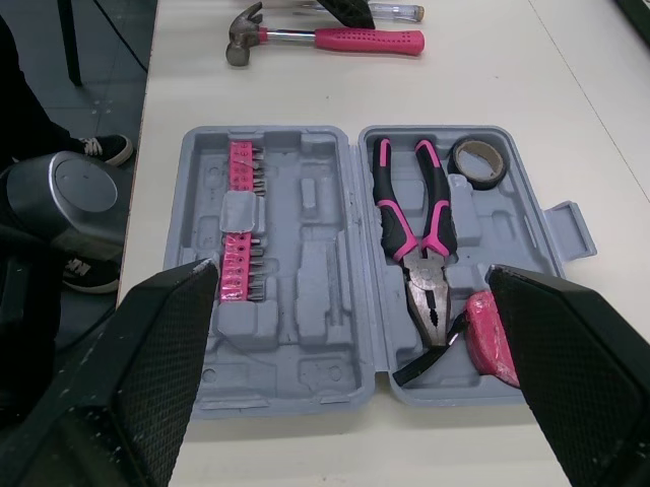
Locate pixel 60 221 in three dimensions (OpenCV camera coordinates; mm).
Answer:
(-218, -22, 321)

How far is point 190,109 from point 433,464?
0.298m

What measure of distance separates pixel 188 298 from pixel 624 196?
0.369 metres

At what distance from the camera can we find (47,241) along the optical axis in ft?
1.073

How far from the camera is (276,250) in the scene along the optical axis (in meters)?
0.252

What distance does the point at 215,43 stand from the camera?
0.351 metres

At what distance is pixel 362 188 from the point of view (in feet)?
0.899

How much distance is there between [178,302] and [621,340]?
7.4 centimetres

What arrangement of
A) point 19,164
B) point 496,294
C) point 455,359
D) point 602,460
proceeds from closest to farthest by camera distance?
point 602,460, point 496,294, point 455,359, point 19,164

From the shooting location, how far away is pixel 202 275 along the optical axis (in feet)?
0.284

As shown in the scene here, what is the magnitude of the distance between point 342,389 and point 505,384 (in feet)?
0.297

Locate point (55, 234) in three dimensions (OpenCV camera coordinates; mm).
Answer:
(-225, -11, 325)

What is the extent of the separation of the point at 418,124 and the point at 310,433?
0.815 feet

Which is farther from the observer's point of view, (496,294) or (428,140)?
(428,140)

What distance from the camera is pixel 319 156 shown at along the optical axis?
28.7 cm

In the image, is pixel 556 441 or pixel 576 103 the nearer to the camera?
pixel 556 441

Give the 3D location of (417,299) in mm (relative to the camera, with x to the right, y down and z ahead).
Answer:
(55, 31, 239)

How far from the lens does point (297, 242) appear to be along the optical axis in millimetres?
256

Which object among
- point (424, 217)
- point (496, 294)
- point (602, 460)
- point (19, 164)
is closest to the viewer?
point (602, 460)

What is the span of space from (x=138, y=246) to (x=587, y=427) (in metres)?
0.253

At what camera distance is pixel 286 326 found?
23.0 cm

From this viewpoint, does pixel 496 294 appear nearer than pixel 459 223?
Yes

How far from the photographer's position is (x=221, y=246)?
0.246m
